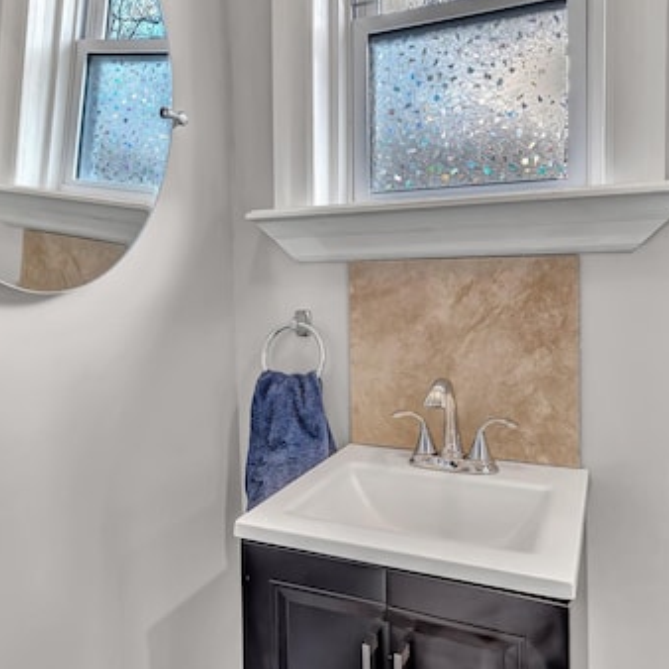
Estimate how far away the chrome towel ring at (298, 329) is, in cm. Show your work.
Edge pixels: (309, 310), (260, 371)
Actual span ~ 18.3 cm
Span in pixels = sqrt((309 - 260)**2 + (371 - 310)**2) = 78 px
Focal length ~ 540 px
Distance = focal length * actual span / span in pixels = 540 * 18.3 / 78 = 126.7 cm
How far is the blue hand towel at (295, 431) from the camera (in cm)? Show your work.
Edge pixels: (265, 370), (259, 504)
Actual span ~ 29.0 cm
Span in pixels = sqrt((265 - 259)**2 + (504 - 370)**2) = 134 px
Distance = focal length * actual span / span in pixels = 540 * 29.0 / 134 = 116.9 cm
